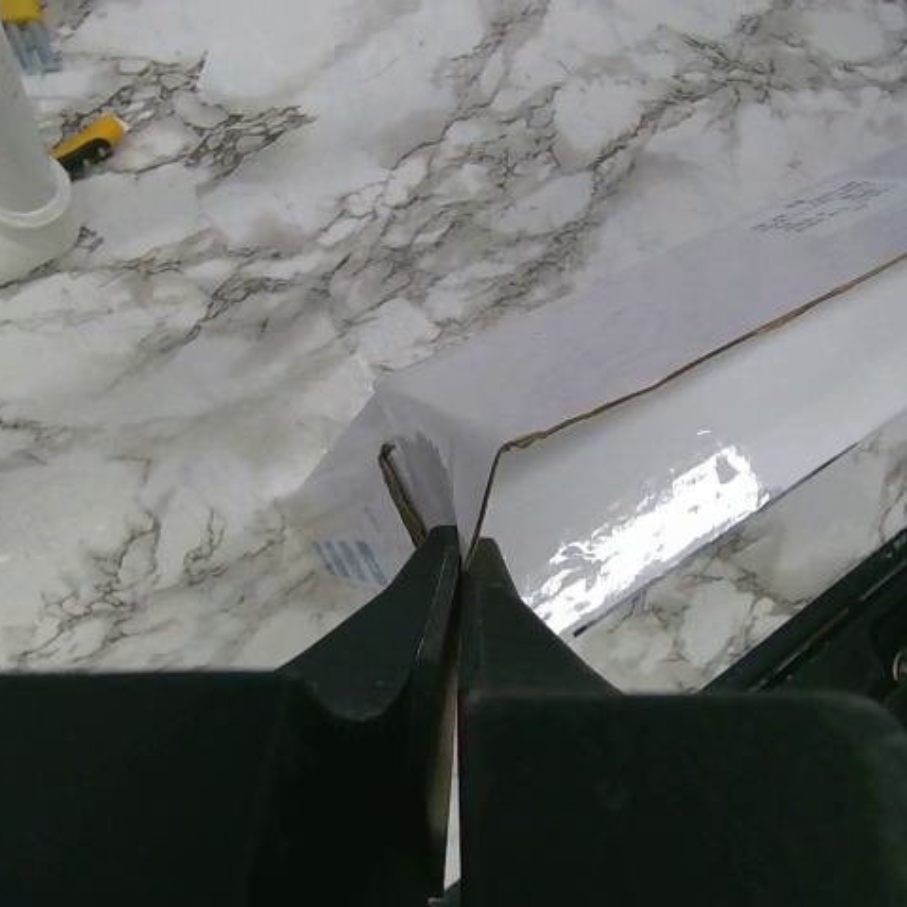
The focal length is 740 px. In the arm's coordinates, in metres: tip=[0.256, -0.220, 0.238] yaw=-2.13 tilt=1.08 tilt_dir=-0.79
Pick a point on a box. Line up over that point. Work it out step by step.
Box: at (601, 433)
Where the gripper would land: (297, 569)
Gap right in the picture ≈ 0.040 m
Gap up in the picture ≈ 0.030 m
Picture right, in the arm's axes = (cos(yaw), sin(yaw)) = (cos(-2.13), sin(-2.13)) = (-0.531, -0.848)
Picture up, in the arm's axes = (-sin(yaw), cos(yaw)) = (0.848, -0.531)
Move = gap right · picture right + gap up · picture up = 0.040 · (-0.531, -0.848) + 0.030 · (0.848, -0.531) = (0.004, -0.050) m
New position = tip + move = (0.256, -0.220) + (0.004, -0.050) = (0.260, -0.270) m
Distance to move = √(0.004² + (-0.050)²) = 0.050 m
Lined up before the move (within 0.02 m)? 0.050 ≥ 0.02, so no
